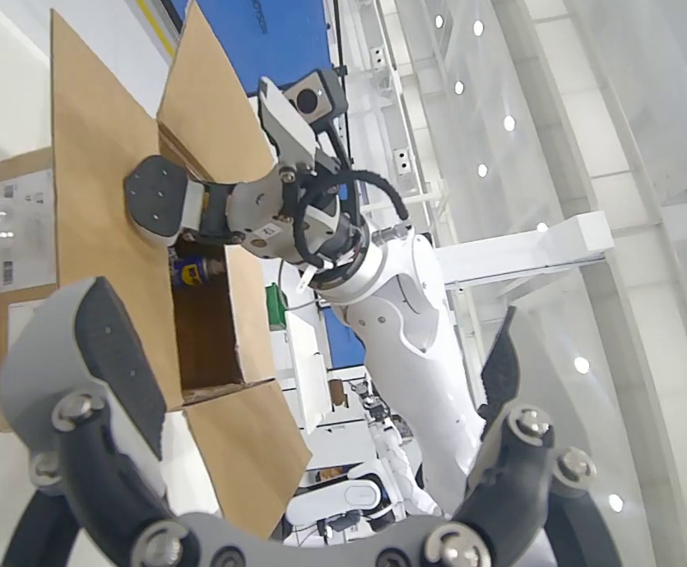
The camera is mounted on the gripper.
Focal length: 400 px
**Question:** Assess if the surface at 247,151 is at a larger distance from the camera than the surface at 601,548.
**Answer:** Yes.

**Question:** I'm trying to tell which is farther from the camera, the surface at 212,46 or the surface at 71,379.
**Answer:** The surface at 212,46.

**Question:** The surface at 332,86: less than 20 centimetres from camera?
**Answer:** No.

**Question:** how far away is the surface at 265,508 from the camera in this shot
Answer in cm. Round it. Say it as you would aloud.
**Answer:** Thirty-three centimetres.

**Question:** In this image, is the surface at 238,169 over 70 centimetres away from the camera?
**Answer:** No.

**Question:** I want to know how far the surface at 247,151 is from the surface at 238,169. Answer in cm. Round it. Say it as you would aloud.
**Answer:** Three centimetres.

